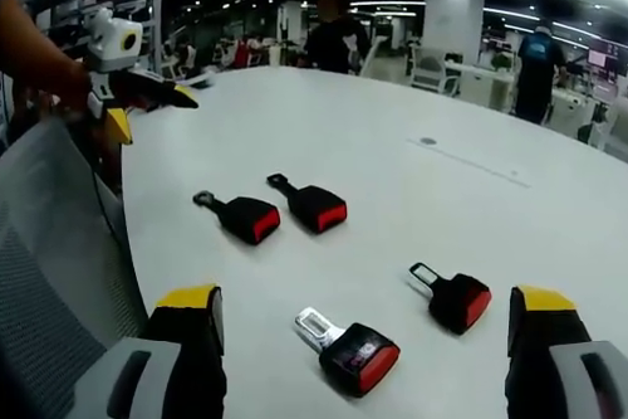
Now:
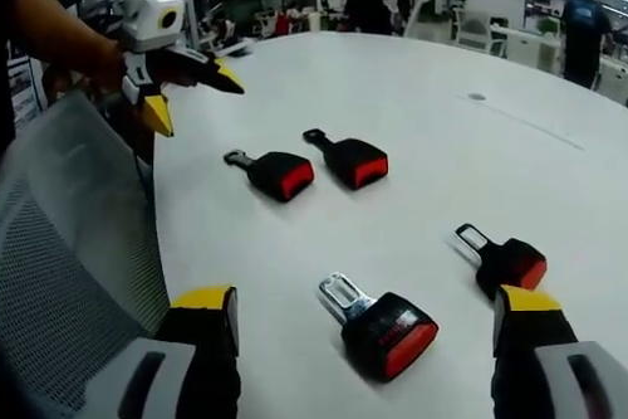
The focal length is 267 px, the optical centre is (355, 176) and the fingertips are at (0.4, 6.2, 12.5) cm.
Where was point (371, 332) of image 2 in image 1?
[344, 356]
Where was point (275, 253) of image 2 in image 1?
[250, 291]
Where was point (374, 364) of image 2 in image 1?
[349, 381]
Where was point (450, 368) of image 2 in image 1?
[410, 386]
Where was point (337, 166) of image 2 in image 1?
[300, 212]
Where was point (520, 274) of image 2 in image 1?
[467, 304]
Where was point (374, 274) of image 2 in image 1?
[339, 309]
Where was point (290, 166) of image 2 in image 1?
[260, 212]
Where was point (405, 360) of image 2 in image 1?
[374, 378]
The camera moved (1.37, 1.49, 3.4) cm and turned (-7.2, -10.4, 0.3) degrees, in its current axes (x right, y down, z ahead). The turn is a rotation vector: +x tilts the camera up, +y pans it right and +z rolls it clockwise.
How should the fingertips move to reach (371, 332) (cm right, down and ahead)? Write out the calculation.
In image 1: (344, 356)
Lens distortion: too large to triangulate
Depth ≈ 14.4 cm
Right of the camera ≈ 1.0 cm
Down from the camera ≈ 9.7 cm
From the fingertips = (right, down, depth) - fingertips = (1.0, 9.7, 14.4) - (0.4, 6.2, 12.5) = (0.6, 3.5, 1.9) cm
Between the fingers? no
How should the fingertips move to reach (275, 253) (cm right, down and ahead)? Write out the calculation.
In image 1: (250, 291)
Lens distortion: too large to triangulate
Depth ≈ 23.5 cm
Right of the camera ≈ -7.5 cm
Down from the camera ≈ 7.3 cm
From the fingertips = (right, down, depth) - fingertips = (-7.5, 7.3, 23.5) - (0.4, 6.2, 12.5) = (-7.9, 1.1, 11.0) cm
Between the fingers? no
